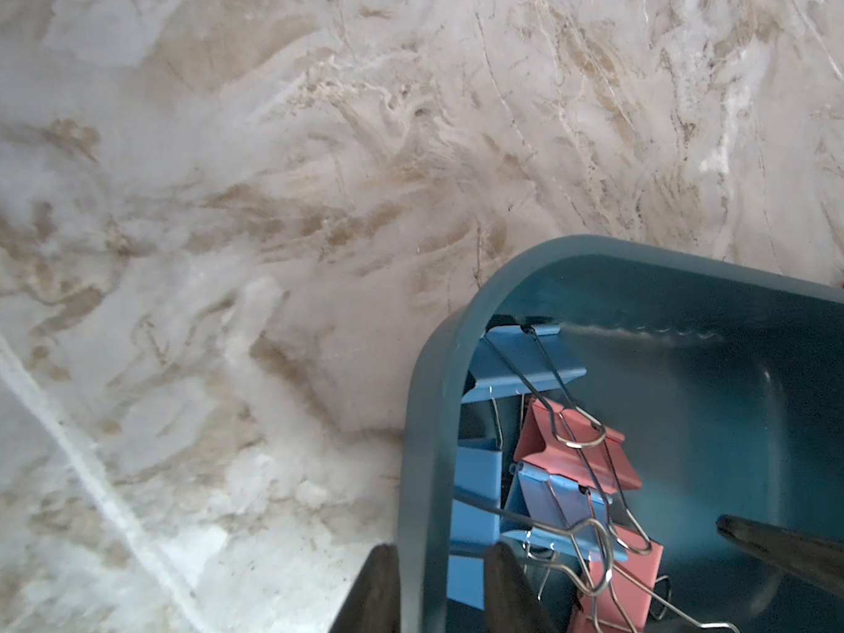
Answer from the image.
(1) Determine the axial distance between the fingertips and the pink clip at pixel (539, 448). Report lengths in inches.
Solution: 2.5 in
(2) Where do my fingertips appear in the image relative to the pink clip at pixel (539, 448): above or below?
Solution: Below
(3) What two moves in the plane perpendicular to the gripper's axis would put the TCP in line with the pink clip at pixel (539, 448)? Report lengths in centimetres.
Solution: Right by 3.8 cm; down by 2.8 cm
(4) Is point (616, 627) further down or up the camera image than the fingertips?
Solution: Down
